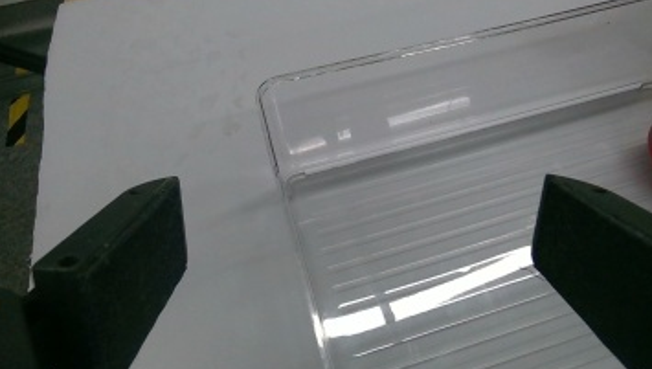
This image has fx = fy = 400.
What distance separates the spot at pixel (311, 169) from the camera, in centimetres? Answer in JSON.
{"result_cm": 23.5}
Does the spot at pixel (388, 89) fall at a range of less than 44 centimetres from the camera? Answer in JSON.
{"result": true}
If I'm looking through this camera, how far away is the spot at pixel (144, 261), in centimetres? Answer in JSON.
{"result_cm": 7.4}
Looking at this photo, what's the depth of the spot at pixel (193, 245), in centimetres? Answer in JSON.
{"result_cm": 21.4}
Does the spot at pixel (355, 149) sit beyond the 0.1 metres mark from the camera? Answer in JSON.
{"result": true}
